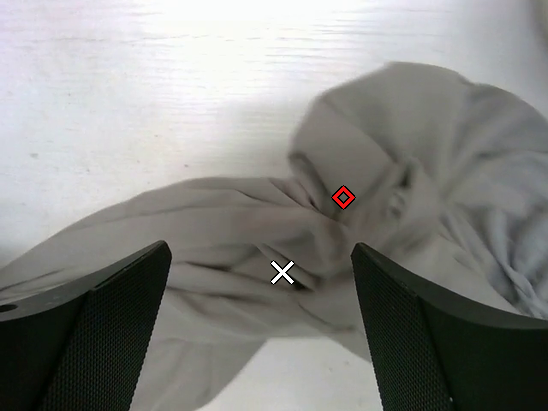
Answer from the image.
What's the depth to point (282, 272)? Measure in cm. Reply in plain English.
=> From the lens, point (282, 272) is about 27.0 cm away.
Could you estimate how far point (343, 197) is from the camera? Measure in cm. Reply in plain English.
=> Looking through the camera, point (343, 197) is about 25.0 cm away.
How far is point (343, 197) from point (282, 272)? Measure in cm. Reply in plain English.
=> Point (343, 197) and point (282, 272) are 7.6 cm apart.
